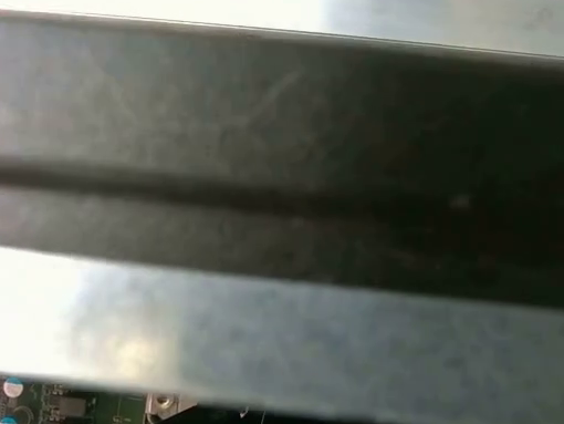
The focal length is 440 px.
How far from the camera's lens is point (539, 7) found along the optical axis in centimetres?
19.7

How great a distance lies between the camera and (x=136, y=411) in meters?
0.17

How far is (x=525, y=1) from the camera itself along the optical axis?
197mm

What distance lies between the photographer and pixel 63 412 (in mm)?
168

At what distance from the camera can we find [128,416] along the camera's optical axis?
174 mm

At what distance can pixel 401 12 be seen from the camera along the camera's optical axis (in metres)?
0.20

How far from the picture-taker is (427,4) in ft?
0.66

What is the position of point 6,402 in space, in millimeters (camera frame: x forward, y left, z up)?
(176, 111, -76)

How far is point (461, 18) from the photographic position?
0.20 m

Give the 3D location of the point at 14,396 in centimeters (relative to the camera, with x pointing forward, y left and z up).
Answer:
(16.8, 10.3, -7.1)

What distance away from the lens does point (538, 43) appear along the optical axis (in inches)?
7.69
